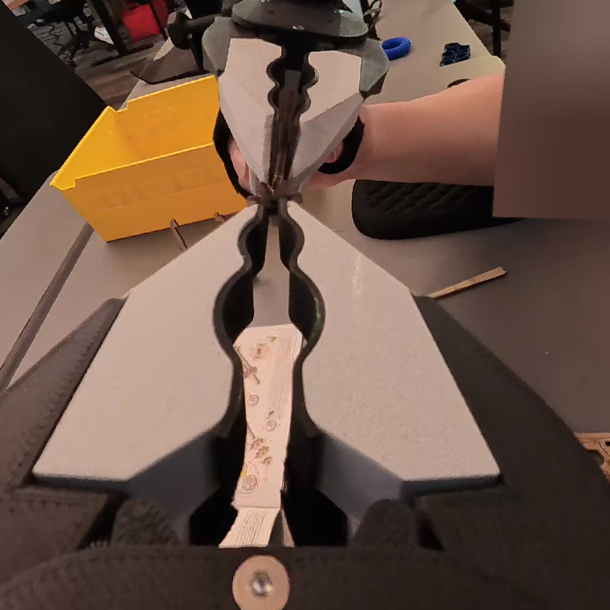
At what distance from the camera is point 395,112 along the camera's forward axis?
13.97 inches

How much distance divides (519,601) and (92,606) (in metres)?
0.043

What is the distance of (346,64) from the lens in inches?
8.41

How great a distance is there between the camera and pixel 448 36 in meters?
0.827

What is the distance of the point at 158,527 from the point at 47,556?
0.013m

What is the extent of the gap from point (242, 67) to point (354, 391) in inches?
6.67

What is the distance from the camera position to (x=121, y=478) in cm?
6.6

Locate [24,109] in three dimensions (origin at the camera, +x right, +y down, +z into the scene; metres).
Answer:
(-0.612, -0.430, 0.978)

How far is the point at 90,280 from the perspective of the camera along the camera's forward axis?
0.561 metres

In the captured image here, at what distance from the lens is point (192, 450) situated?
70mm

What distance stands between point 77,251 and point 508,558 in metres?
0.657

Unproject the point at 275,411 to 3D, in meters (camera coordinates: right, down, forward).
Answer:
(-0.023, 0.077, 0.377)

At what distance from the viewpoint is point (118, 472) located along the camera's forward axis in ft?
0.219

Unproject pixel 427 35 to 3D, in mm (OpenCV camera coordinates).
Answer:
(224, -498, 848)

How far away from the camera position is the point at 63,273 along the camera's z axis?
59.2cm

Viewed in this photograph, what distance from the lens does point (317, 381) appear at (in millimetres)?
80
